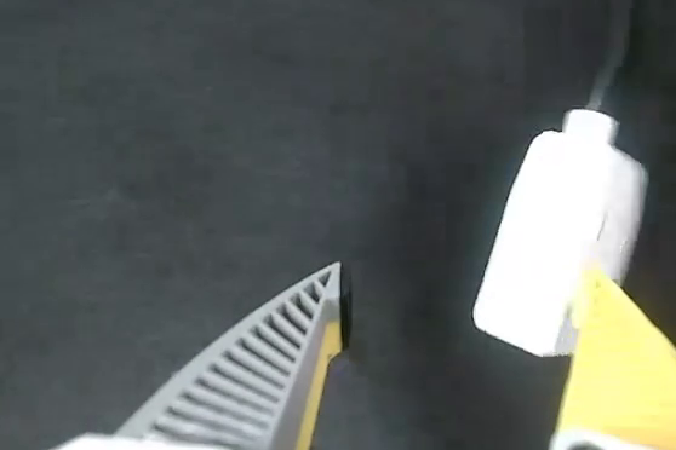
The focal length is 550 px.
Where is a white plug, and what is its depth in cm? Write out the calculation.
Pixel: (574, 205)
Edge pixels: (530, 351), (604, 114)
Span in pixels = sqrt((604 - 530)^2 + (351 - 114)^2) = 248 px
Actual span ≈ 5.3 cm
Distance from the camera = focal length * actual span / span in pixels = 550 * 5.3 / 248 = 11.8 cm
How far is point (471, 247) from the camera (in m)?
0.15
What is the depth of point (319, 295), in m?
0.12
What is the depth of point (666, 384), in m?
0.09
